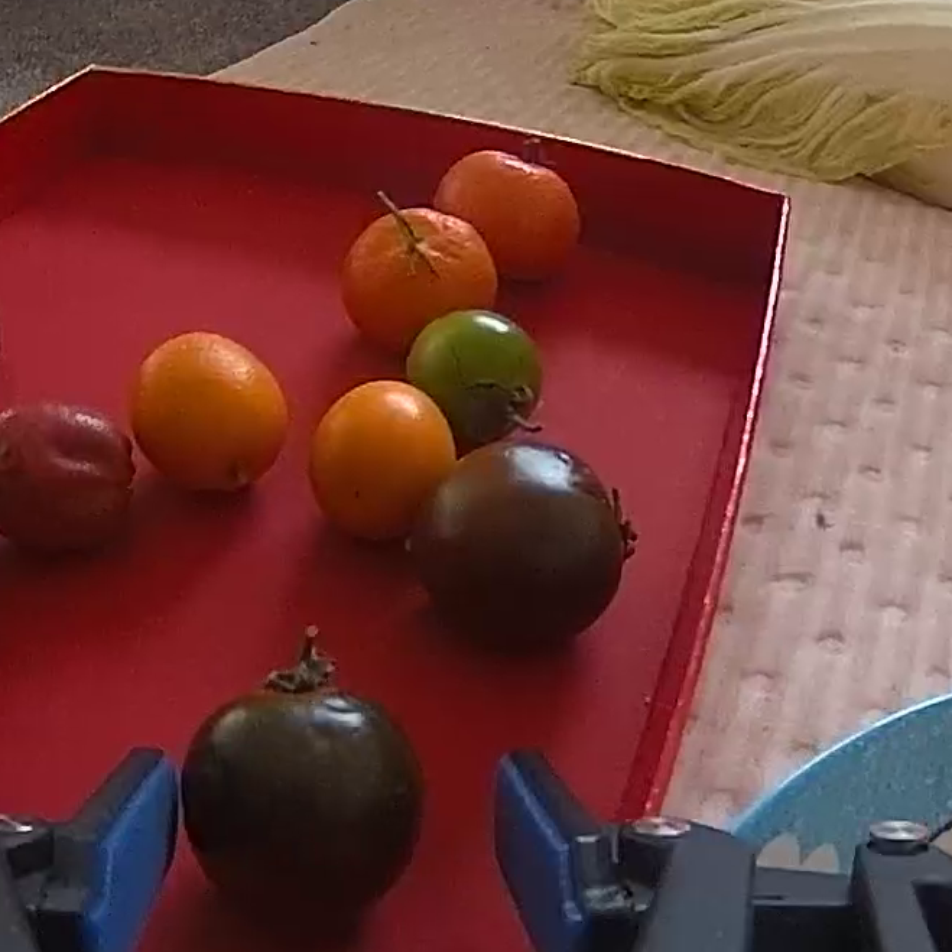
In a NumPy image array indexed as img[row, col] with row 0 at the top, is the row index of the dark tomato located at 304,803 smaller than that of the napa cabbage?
no
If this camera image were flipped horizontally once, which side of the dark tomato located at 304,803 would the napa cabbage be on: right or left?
left
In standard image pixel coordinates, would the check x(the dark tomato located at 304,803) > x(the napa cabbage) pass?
no
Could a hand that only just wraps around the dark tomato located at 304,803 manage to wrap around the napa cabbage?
no
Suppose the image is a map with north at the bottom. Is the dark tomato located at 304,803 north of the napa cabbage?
yes
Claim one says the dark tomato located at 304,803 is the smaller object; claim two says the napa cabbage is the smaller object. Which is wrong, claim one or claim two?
claim two
